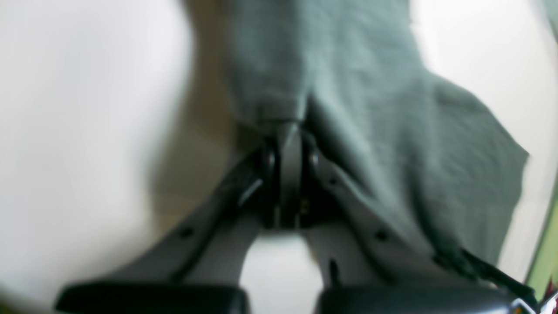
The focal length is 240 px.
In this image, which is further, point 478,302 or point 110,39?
point 110,39

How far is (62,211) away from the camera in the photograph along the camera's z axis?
4.90 inches

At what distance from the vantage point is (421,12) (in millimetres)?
223

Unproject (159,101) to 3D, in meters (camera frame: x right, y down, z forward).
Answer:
(-0.074, -0.034, 0.141)

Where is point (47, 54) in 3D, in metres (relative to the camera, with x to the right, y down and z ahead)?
(-0.119, -0.053, 0.117)

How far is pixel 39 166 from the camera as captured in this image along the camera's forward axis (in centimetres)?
11.9

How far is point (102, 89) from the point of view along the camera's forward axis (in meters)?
0.128

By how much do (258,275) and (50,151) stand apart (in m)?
0.147

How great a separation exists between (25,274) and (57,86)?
0.100 meters

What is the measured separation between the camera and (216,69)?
0.151 meters

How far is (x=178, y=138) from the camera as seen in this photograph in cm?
14.5

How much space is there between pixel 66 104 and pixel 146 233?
0.269 feet

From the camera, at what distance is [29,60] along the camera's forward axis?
0.115 metres

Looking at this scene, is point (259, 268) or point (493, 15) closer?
point (259, 268)

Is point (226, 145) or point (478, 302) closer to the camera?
point (478, 302)

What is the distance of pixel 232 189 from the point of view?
0.082m

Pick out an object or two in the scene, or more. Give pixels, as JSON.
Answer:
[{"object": "t-shirt", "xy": [370, 108]}]

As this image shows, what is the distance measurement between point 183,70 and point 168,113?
2.8 cm
